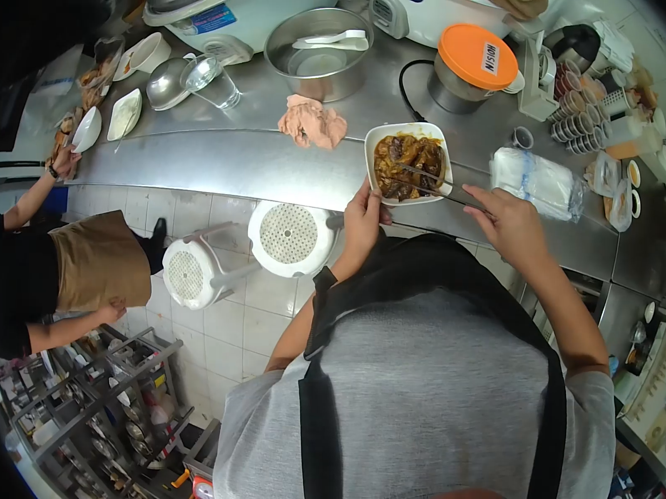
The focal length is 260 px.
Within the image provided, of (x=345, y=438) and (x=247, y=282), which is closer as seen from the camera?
(x=345, y=438)

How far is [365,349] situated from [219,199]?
1372 mm

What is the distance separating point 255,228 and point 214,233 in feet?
1.988

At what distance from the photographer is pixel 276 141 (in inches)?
18.97

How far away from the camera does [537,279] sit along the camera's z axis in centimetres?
23.9

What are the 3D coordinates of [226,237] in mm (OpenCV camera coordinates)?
(-605, -69, 1370)

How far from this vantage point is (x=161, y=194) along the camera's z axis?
52.85 inches

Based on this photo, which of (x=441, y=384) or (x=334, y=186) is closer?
(x=441, y=384)

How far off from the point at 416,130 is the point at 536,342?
1.299ft

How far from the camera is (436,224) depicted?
0.460m

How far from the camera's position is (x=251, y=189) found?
20.16 inches

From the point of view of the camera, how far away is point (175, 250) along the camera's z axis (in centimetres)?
95.5

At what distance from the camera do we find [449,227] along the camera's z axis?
45.1 cm

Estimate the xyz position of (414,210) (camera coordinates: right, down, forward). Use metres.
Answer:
(0.154, -0.075, 0.469)

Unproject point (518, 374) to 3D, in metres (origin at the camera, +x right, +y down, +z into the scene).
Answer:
(0.146, 0.098, 0.145)

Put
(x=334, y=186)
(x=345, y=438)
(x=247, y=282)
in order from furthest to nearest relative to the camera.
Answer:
1. (x=247, y=282)
2. (x=334, y=186)
3. (x=345, y=438)

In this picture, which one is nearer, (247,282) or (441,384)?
(441,384)

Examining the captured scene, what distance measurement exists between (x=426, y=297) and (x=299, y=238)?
688mm

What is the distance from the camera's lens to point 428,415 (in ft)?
0.487

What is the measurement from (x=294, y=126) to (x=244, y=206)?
1018 mm

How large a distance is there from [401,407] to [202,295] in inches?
39.72

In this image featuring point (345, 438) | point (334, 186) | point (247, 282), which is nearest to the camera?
point (345, 438)

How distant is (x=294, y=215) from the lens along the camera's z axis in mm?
880
